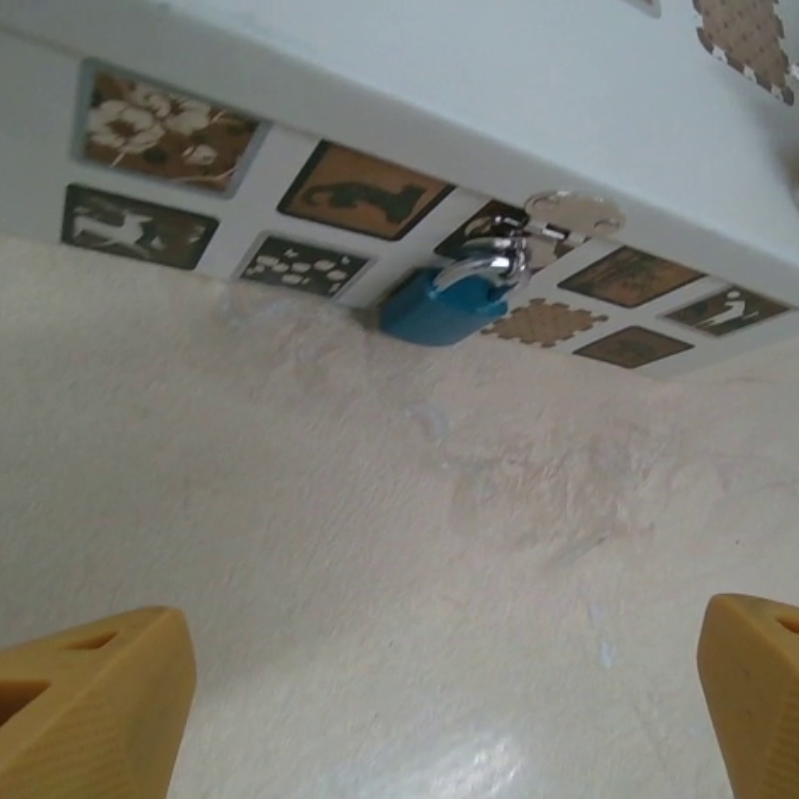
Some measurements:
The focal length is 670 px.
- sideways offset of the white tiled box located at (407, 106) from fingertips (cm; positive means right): -0.7
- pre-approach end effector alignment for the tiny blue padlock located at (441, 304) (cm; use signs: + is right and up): (-0.2, 2.1)
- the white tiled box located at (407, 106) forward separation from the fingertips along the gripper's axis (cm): 4.1
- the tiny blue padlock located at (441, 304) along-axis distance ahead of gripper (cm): 8.4
